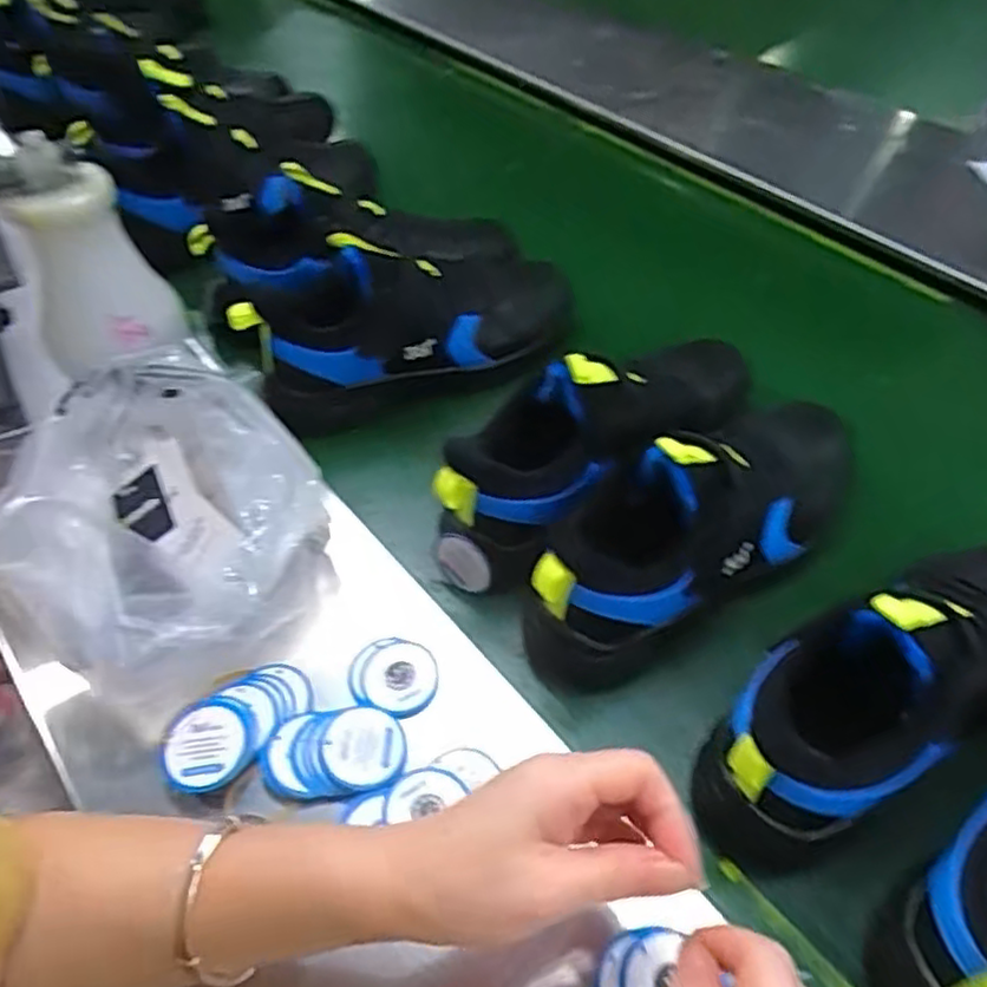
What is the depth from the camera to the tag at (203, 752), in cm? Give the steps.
Opposite edges: (209, 698), (208, 795)
Real size parallel to the image plane ≈ 5.6 cm
Size in the image = √((209 − 208)² + (795 − 698)²) = 97 px
Focal length ≈ 780 px
Distance from the camera = focal length × real size / size in the image = 780 × 5.6 / 97 = 45.0 cm
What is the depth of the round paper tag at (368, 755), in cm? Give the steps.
Opposite edges: (319, 752), (406, 752)
Real size parallel to the image plane ≈ 5.1 cm
Size in the image = 406 − 319 = 87 px
Distance from the camera = focal length × real size / size in the image = 780 × 5.1 / 87 = 45.7 cm
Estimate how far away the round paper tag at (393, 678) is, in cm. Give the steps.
Opposite edges: (347, 678), (439, 678)
Real size parallel to the image plane ≈ 5.8 cm
Size in the image = 439 − 347 = 92 px
Distance from the camera = focal length × real size / size in the image = 780 × 5.8 / 92 = 49.2 cm
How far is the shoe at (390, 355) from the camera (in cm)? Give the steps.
Opposite edges: (264, 371), (570, 284)
Real size parallel to the image plane ≈ 27.4 cm
Size in the image = √((570 − 264)² + (371 − 284)²) = 318 px
Distance from the camera = focal length × real size / size in the image = 780 × 27.4 / 318 = 67.2 cm
